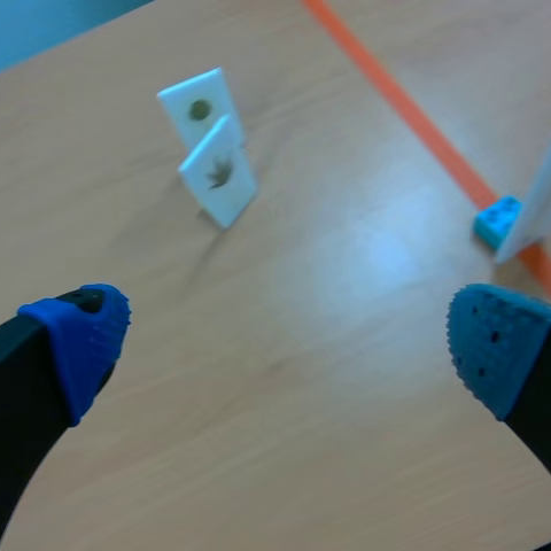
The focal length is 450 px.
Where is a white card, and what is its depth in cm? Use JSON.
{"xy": [196, 102], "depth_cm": 40.7}
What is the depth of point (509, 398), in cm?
9.4
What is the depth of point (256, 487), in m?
0.323
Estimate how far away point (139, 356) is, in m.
0.384
